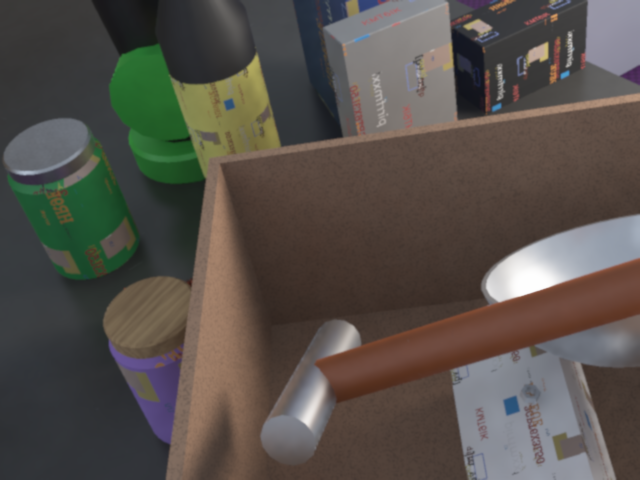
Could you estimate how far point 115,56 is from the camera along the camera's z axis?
1059 millimetres

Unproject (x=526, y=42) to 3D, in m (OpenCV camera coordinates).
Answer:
(0.198, -0.189, 0.808)

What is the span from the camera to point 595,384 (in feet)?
1.922

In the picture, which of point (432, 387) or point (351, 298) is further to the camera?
point (351, 298)

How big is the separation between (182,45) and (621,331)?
409 millimetres

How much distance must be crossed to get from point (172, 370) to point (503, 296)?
0.216m

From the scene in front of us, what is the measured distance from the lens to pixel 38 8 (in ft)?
3.946

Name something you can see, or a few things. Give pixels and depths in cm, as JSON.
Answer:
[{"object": "jar", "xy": [71, 198], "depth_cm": 69.5}, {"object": "hammer", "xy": [436, 351], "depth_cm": 41.0}]

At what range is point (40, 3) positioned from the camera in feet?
3.983

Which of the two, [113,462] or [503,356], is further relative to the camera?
[113,462]

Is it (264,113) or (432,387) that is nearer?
(432,387)

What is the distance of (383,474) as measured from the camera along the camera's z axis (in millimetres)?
564

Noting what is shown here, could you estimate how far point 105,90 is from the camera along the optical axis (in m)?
1.002

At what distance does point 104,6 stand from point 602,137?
44.0 centimetres

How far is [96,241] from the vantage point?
2.394ft

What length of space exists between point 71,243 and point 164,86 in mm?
167

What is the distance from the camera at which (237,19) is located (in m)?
0.668

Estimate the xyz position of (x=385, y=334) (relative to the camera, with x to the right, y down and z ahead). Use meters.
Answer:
(0.051, 0.073, 0.651)
